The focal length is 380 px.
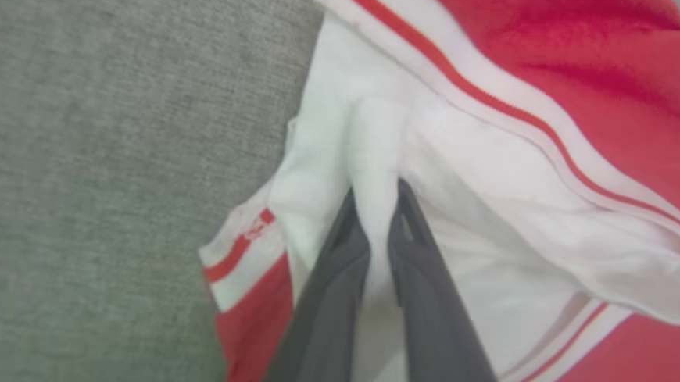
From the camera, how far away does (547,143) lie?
4.80 inches

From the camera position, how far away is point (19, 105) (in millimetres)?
90

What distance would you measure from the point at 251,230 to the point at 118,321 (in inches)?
1.42

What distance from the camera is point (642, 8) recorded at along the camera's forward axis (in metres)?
0.120

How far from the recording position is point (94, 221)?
0.314 ft

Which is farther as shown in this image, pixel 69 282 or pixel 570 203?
pixel 570 203

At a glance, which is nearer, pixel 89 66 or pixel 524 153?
pixel 89 66

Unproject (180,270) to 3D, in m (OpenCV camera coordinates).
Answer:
(-0.039, 0.019, 0.102)

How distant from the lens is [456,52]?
4.37 inches

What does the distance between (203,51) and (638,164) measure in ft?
0.516

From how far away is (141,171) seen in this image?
0.320 ft

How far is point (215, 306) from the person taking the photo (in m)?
0.105

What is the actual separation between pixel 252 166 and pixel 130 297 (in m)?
0.042

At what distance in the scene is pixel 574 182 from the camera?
0.124m

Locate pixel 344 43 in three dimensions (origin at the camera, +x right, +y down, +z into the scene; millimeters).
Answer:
(1, -40, 101)

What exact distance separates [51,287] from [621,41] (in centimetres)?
18.5

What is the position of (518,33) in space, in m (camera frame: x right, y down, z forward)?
(0.059, -0.052, 0.118)

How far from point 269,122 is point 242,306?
0.157ft

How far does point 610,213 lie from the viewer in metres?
0.124

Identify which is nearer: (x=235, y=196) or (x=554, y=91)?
(x=235, y=196)

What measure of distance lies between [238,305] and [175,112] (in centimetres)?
5.0
